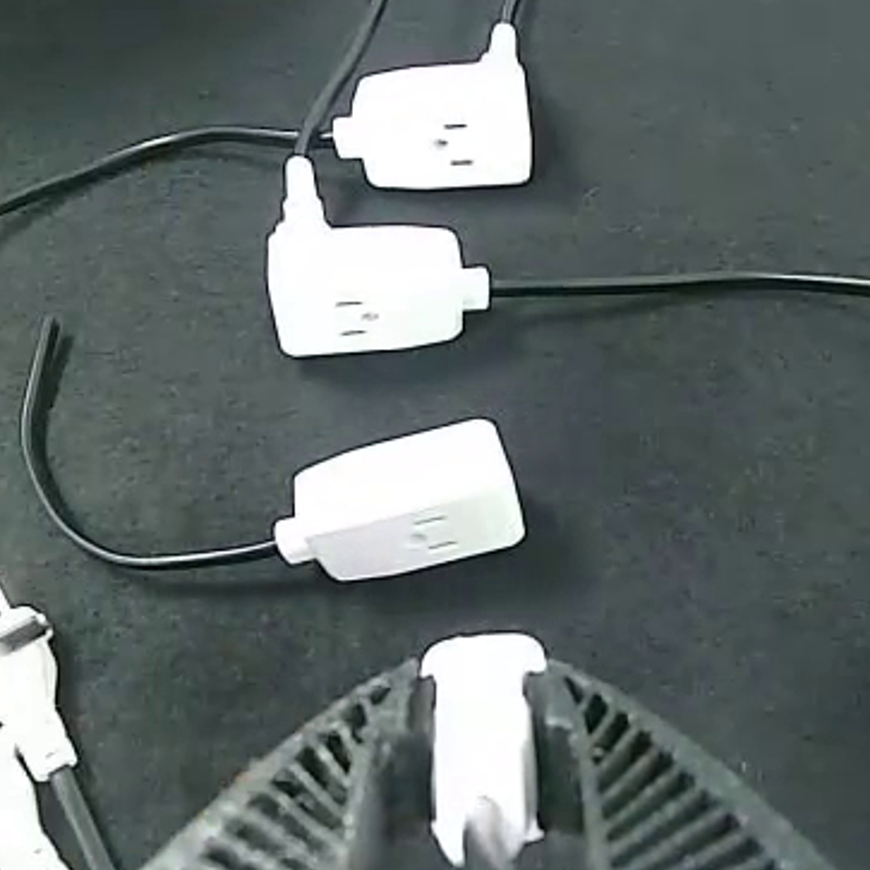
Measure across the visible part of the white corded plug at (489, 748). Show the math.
Real size ≈ 1.2 cm
Edge pixels: (431, 753), (534, 745)
Size in pixels = sqrt((534 - 431)^2 + (753 - 745)^2) = 103 px
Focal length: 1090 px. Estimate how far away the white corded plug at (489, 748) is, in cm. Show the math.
Depth = focal length * real size / size in pixels = 1090 * 1.2 / 103 = 12.7 cm
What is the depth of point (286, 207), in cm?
28.6
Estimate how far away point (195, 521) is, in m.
0.27
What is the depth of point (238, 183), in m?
0.32
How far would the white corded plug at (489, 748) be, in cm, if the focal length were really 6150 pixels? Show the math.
Depth = focal length * real size / size in pixels = 6150 * 1.2 / 103 = 71.7 cm
